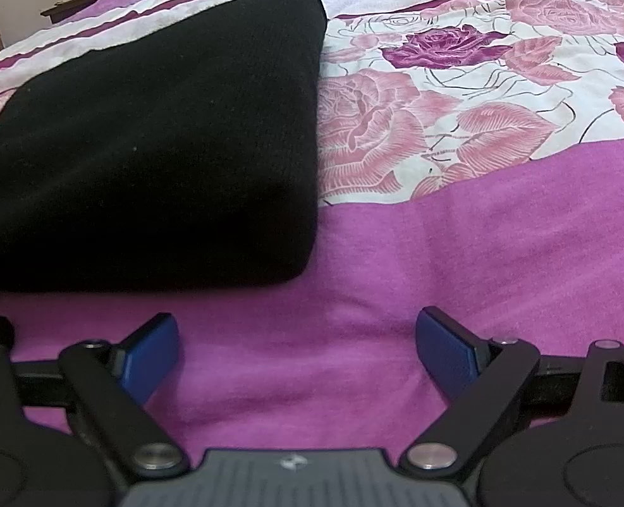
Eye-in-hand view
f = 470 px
Check whether the distance from the camera to point [191, 353] exceeds 400 mm. Answer in JSON. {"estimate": false}
If you measured from the camera, would point [348, 6] or point [79, 383] be closer? Answer in JSON. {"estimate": "point [79, 383]"}
Which is closer: point [332, 62], point [304, 172]? Answer in JSON. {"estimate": "point [304, 172]"}
Give me the depth of point [591, 375]. [mm] A rough figure will do. Answer in JSON. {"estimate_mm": 73}
What's the depth of point [377, 12] in this frame? [mm] A rough figure will do. Answer in JSON. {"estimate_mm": 382}
